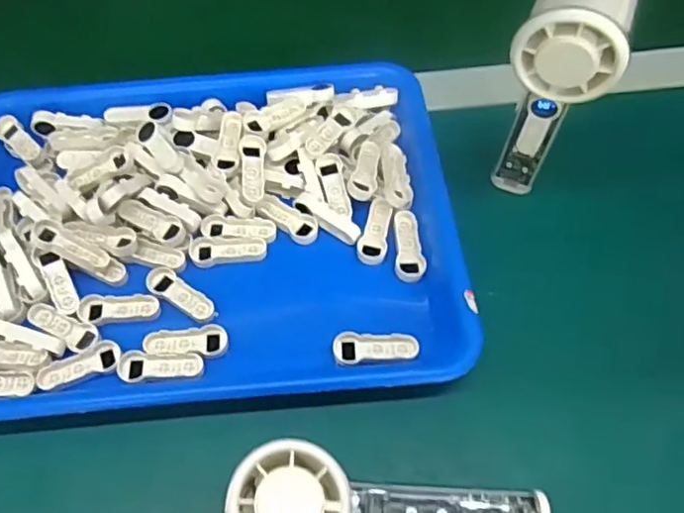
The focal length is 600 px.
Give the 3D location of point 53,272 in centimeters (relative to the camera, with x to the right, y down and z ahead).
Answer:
(-18.7, 1.1, 37.9)

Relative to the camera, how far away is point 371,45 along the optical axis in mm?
822

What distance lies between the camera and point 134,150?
16.45 inches

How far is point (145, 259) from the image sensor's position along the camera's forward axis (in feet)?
1.291

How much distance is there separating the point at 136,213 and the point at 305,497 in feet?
0.742

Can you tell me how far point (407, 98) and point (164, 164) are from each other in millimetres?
186

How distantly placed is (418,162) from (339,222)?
0.246ft

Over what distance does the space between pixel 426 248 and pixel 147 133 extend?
20.9cm

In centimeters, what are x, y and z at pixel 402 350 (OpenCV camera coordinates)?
(3.6, 5.7, 36.9)

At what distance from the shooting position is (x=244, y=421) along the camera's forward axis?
0.359 metres

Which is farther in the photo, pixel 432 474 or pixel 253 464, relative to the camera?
pixel 432 474

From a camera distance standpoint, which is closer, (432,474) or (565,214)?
(432,474)

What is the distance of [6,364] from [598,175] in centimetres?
42.8

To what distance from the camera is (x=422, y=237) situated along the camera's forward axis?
0.409 metres

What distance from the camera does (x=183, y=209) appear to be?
0.395 meters

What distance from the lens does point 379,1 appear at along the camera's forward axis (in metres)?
0.799

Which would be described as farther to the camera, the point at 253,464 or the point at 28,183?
the point at 28,183

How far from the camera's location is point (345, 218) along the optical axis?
1.342 ft

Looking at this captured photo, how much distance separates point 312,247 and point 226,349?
91 mm

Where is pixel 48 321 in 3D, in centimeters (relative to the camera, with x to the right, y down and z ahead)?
(-18.7, 4.1, 37.2)

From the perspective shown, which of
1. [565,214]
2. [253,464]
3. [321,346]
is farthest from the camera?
[565,214]

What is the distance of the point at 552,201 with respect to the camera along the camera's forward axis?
45.7cm

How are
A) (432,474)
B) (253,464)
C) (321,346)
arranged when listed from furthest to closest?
(321,346), (432,474), (253,464)
